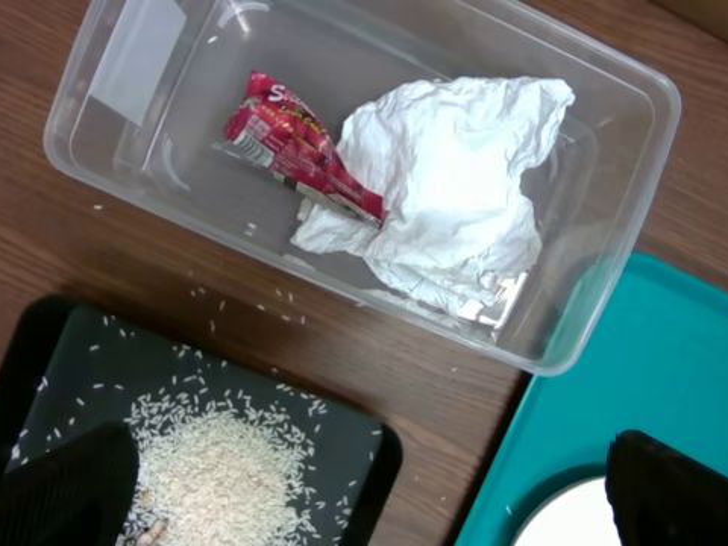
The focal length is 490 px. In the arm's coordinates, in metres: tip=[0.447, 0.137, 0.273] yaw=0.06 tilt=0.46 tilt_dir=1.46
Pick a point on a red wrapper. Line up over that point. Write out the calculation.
Red wrapper: at (276, 134)
Where the gripper would land: (342, 317)
Error right in the picture ≈ -0.047 m
Error up in the picture ≈ 0.130 m
Picture right, in the arm's axes = (cos(yaw), sin(yaw)) = (cos(0.06), sin(0.06)) = (0.998, 0.060)
Picture up, in the arm's axes = (-sin(yaw), cos(yaw)) = (-0.060, 0.998)
Move = error right × picture right + error up × picture up = -0.047 × (0.998, 0.060) + 0.130 × (-0.060, 0.998) = (-0.055, 0.127) m
Target = tip + move = (0.447, 0.137) + (-0.055, 0.127) = (0.392, 0.264) m
Length of the move = √((-0.055)² + 0.127²) = 0.138 m
Lined up to begin with (within 0.02 m)? 0.138 ≥ 0.02, so no
